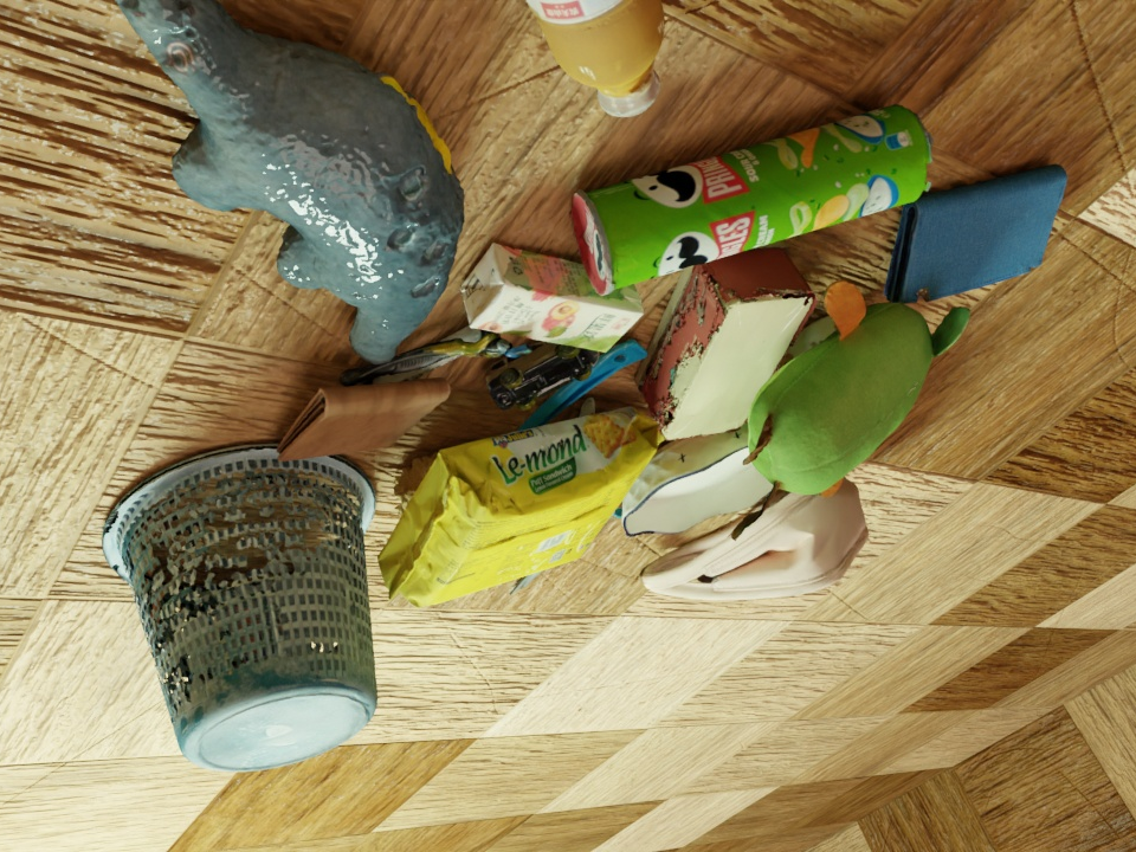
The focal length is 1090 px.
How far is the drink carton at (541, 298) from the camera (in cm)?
77.5
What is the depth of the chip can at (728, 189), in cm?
73.5
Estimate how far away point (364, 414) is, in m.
0.806
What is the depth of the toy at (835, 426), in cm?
85.8
